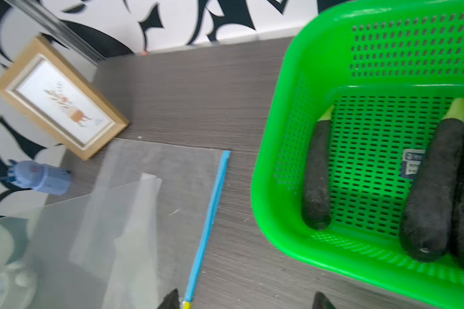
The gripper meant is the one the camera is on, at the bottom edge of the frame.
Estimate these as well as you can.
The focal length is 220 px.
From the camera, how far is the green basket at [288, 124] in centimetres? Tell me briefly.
25.1 centimetres, roughly.

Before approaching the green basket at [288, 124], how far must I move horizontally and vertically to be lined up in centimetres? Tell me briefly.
Correction is 4.4 centimetres right and 2.9 centimetres up.

